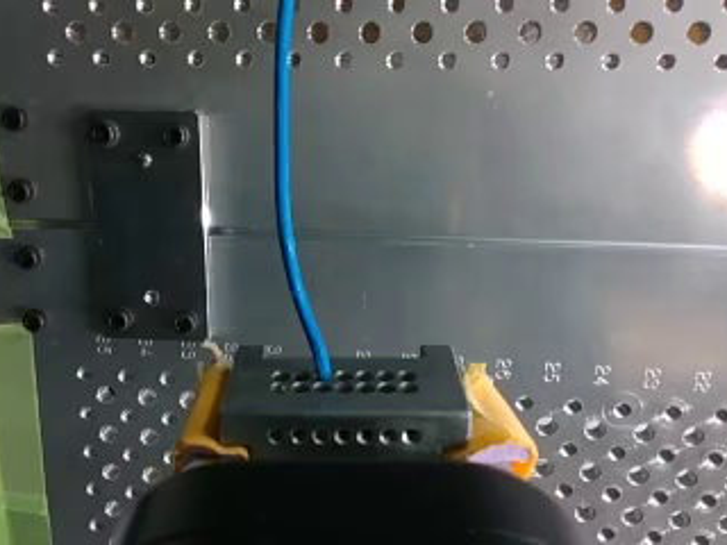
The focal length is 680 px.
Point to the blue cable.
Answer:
(285, 171)

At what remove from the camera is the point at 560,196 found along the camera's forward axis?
277 mm

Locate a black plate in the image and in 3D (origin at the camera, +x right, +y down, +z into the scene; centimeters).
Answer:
(146, 228), at (-9.3, -1.9, 29.1)

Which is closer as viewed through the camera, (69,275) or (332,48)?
(332,48)

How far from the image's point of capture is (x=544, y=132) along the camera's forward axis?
0.27 meters

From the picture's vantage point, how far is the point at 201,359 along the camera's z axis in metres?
0.31

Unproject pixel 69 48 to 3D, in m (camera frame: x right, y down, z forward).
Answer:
(-0.121, -0.092, 0.280)

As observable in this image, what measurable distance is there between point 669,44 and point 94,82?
0.738 ft

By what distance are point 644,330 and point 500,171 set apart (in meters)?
0.09

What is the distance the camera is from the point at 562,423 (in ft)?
0.98

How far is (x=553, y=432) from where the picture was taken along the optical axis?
0.983ft

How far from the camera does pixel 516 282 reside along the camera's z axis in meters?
0.29

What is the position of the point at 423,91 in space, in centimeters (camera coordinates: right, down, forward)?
(2.3, -7.1, 27.2)

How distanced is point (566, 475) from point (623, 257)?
99 millimetres

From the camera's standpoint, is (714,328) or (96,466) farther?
(96,466)

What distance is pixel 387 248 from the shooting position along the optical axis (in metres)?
0.29

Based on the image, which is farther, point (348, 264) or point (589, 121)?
point (348, 264)

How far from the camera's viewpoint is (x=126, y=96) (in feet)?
0.93

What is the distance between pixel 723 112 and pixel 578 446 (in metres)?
0.15
